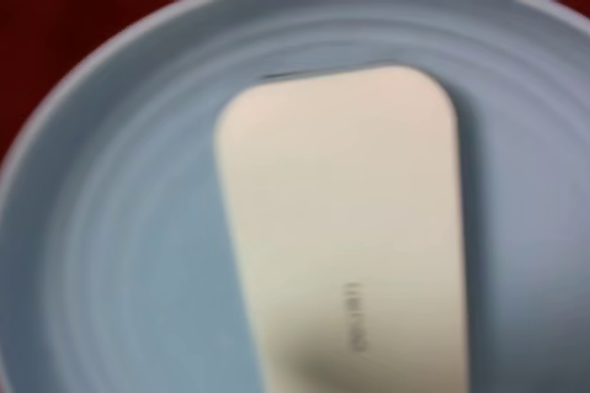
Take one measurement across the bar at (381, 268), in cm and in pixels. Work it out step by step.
Physical span ~ 6.1 cm
Opposite edges: (240, 279), (463, 263)
Span in pixels = sqrt((463 - 240)**2 + (279 - 263)**2) = 224 px
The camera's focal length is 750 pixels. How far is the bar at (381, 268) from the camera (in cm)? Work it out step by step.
Distance = focal length * physical span / span in pixels = 750 * 6.1 / 224 = 20.4 cm
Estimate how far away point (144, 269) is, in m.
0.239
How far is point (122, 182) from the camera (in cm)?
22.1
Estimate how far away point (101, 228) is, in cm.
23.0
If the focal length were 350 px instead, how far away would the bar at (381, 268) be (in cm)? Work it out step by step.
Distance = focal length * physical span / span in pixels = 350 * 6.1 / 224 = 9.5 cm
